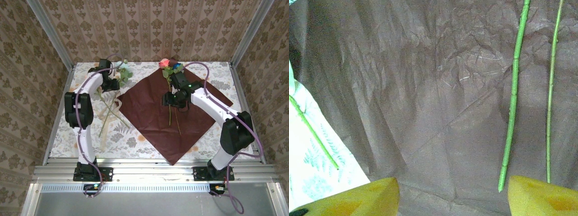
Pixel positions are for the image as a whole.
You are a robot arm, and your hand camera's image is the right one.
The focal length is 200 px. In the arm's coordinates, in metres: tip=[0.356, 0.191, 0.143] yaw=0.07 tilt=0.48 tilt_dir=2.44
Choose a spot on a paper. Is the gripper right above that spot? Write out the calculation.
Paper: at (415, 91)
Where the gripper would land: (493, 131)
Error right in the image ≈ -0.093 m
Error up in the image ≈ 0.045 m
Image right, in the arm's axes = (cos(yaw), sin(yaw)) = (cos(0.07), sin(0.07)) = (0.998, 0.070)
Image up, in the arm's axes = (-sin(yaw), cos(yaw)) = (-0.070, 0.998)
Move = error right * image right + error up * image up = -0.093 * (0.998, 0.070) + 0.045 * (-0.070, 0.998) = (-0.096, 0.038) m
New position = tip + move = (0.356, 0.191) + (-0.096, 0.038) = (0.260, 0.229) m
Length of the move = sqrt((-0.096)^2 + 0.038^2) = 0.103 m
Lined up (within 0.02 m)? 0.103 >= 0.02, so no
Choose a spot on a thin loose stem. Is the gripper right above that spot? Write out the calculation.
Thin loose stem: at (316, 137)
Where the gripper would land: (493, 131)
Error right in the image ≈ -0.276 m
Error up in the image ≈ -0.026 m
Image right, in the arm's axes = (cos(yaw), sin(yaw)) = (cos(0.07), sin(0.07)) = (0.998, 0.070)
Image up, in the arm's axes = (-sin(yaw), cos(yaw)) = (-0.070, 0.998)
Move = error right * image right + error up * image up = -0.276 * (0.998, 0.070) + (-0.026) * (-0.070, 0.998) = (-0.274, -0.045) m
New position = tip + move = (0.356, 0.191) + (-0.274, -0.045) = (0.082, 0.146) m
Length of the move = sqrt((-0.274)^2 + (-0.045)^2) = 0.278 m
Lined up (within 0.02 m)? 0.278 >= 0.02, so no
